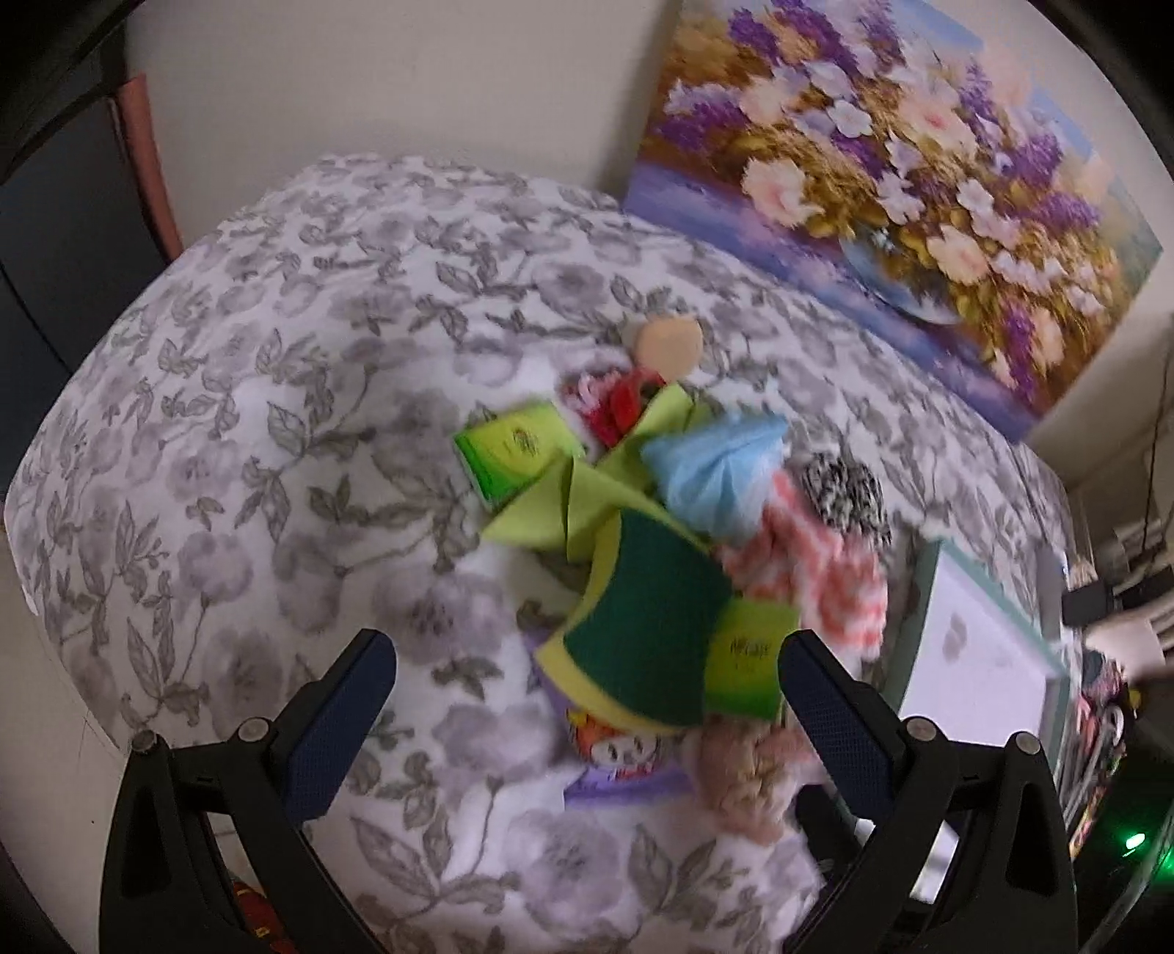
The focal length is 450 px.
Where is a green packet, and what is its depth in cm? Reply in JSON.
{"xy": [507, 452], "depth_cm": 24.5}
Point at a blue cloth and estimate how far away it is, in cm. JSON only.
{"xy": [715, 472], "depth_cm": 21.8}
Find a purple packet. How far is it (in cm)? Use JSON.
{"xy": [629, 770], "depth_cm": 17.8}
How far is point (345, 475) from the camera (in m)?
0.249
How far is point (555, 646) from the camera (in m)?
0.168
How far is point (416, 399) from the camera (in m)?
0.278
